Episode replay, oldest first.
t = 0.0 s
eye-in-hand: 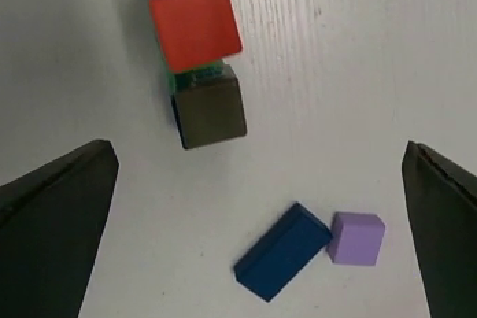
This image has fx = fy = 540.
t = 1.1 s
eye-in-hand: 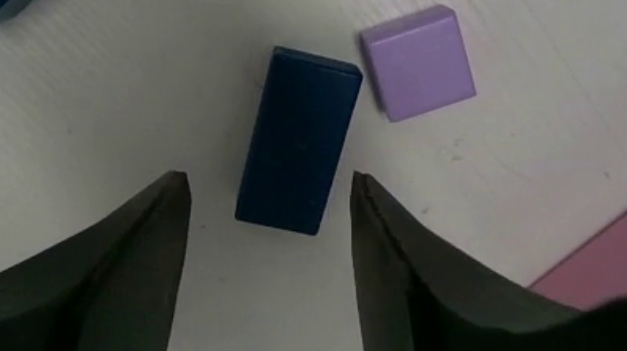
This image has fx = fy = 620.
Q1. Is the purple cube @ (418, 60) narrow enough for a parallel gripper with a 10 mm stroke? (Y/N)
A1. N

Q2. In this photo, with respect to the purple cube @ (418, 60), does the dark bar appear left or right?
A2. left

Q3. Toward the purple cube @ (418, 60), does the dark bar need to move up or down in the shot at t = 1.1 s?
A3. up

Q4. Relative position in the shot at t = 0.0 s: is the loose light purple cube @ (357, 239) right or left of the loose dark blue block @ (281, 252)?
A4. right

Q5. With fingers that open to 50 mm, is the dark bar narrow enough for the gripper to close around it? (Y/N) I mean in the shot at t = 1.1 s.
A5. Y

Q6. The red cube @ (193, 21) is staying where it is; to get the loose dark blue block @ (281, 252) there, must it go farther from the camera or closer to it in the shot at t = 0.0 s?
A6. closer

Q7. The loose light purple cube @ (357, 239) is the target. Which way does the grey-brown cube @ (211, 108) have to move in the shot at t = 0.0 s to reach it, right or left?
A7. right

